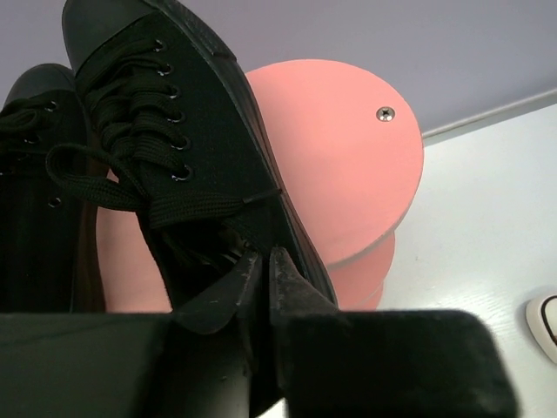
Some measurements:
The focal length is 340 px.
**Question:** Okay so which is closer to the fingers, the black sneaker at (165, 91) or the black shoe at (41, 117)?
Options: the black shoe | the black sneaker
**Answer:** the black sneaker

